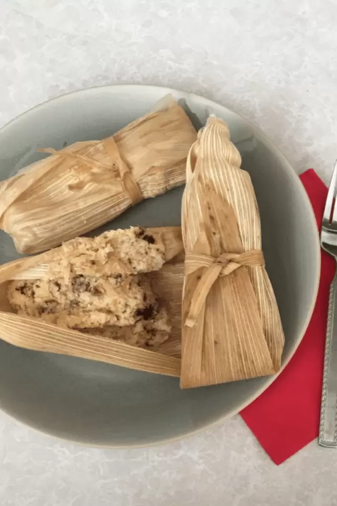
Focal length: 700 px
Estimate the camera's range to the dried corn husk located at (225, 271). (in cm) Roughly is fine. 44 centimeters.
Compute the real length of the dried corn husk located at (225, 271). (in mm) 165 millimeters.
